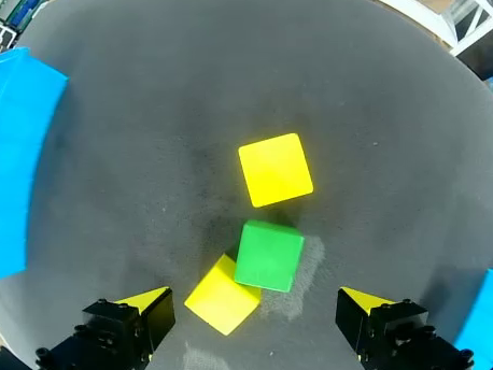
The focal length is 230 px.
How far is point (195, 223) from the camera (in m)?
0.13
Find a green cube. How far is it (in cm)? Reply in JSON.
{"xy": [269, 255], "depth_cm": 10.5}
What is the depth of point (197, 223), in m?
0.13
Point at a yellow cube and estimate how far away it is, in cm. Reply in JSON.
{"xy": [222, 296], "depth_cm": 10.6}
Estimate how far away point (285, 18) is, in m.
0.12
